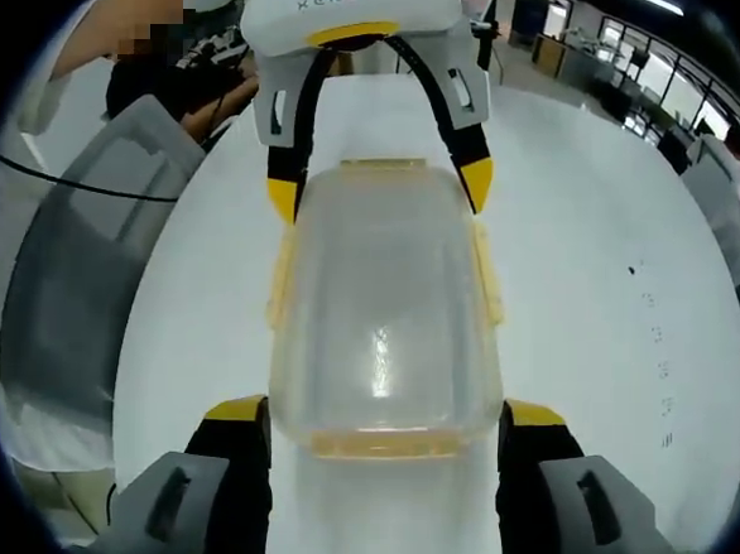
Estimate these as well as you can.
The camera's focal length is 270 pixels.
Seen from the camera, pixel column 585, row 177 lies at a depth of 11 in.
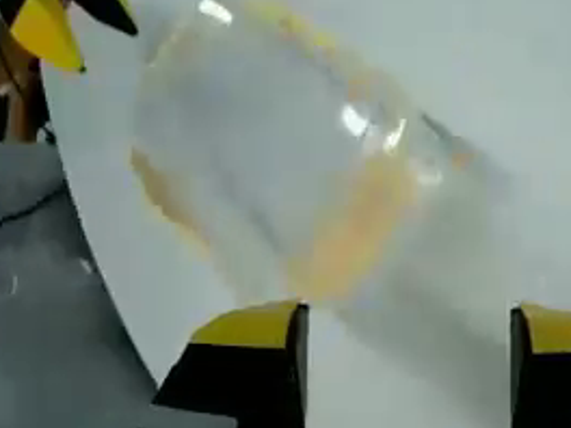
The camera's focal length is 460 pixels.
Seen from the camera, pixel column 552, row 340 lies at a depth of 3 in.
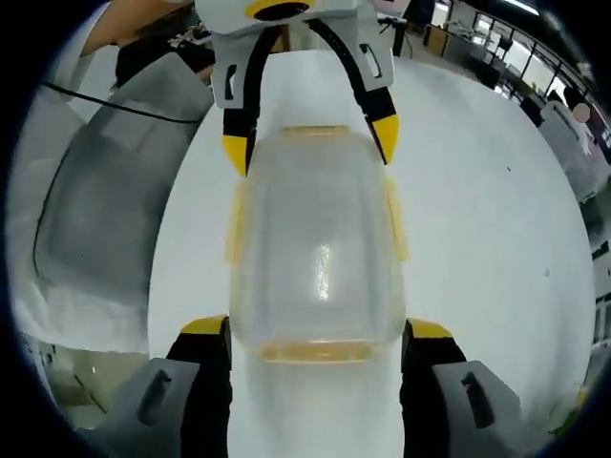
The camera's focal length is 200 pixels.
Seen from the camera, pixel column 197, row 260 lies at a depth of 8 in.
